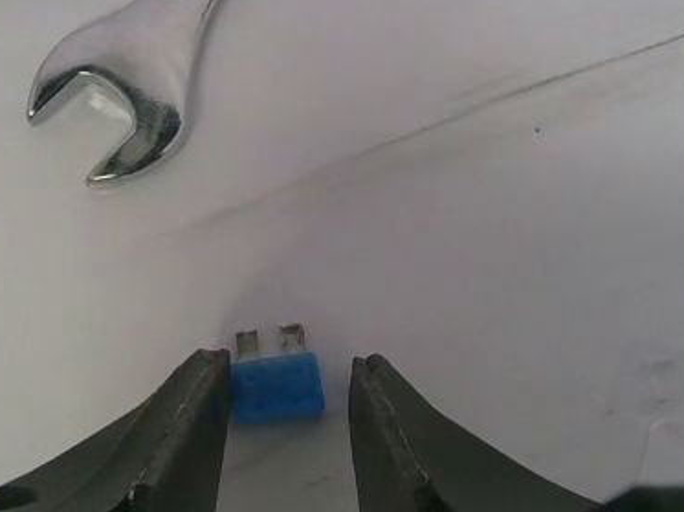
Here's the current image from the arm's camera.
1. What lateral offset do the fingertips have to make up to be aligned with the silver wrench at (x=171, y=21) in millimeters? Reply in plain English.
22 mm to the left to line up with the silver wrench at (x=171, y=21).
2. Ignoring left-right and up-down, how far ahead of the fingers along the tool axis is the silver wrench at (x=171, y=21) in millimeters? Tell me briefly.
Around 57 mm to go.
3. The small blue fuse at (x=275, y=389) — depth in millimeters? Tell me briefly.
I'd estimate 148 mm.
